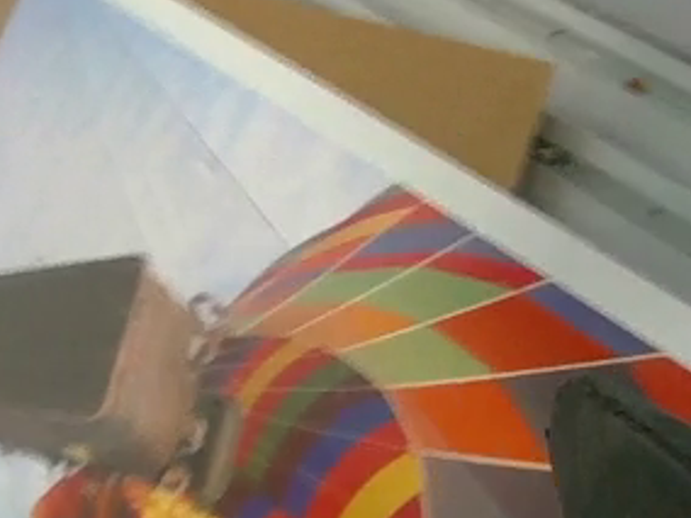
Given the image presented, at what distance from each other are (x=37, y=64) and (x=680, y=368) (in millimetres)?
324

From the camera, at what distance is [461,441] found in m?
0.37

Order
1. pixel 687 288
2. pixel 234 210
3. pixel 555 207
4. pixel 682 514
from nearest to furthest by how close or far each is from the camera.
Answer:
pixel 682 514 < pixel 687 288 < pixel 555 207 < pixel 234 210

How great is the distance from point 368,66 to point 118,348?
16.5 centimetres

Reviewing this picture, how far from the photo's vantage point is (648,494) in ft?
0.38

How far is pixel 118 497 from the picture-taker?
44.8cm

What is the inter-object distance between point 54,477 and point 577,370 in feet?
0.80

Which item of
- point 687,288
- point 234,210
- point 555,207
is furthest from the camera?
point 234,210

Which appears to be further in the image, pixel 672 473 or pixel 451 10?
pixel 451 10

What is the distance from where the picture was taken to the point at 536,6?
17.11 inches

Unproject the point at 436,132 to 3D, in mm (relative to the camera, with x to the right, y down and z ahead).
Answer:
(32, -46, 389)

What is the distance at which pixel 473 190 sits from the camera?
37.9cm

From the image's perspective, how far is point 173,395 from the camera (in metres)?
0.44

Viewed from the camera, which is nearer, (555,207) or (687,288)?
(687,288)

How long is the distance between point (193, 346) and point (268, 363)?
38 mm

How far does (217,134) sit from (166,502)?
0.15 metres

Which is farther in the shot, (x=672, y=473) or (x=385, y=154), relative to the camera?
(x=385, y=154)

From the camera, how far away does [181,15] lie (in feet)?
1.49

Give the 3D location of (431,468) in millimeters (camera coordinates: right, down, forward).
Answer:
(30, 74, 378)

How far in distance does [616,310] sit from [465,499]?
8.4 cm

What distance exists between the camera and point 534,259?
366mm

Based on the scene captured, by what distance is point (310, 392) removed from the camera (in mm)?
405

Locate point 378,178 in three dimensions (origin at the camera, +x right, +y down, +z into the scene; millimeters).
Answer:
(11, -30, 398)
